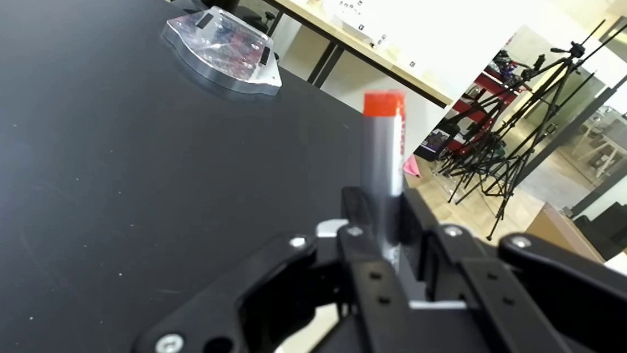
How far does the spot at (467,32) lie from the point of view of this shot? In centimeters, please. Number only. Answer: 209.7
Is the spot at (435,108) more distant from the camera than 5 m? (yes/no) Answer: no
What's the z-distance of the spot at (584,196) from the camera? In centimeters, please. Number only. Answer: 399.4
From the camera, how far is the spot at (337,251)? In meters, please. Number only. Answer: 0.126
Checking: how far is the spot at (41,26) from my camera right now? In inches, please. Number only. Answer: 17.1
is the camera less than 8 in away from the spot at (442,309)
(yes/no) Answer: yes
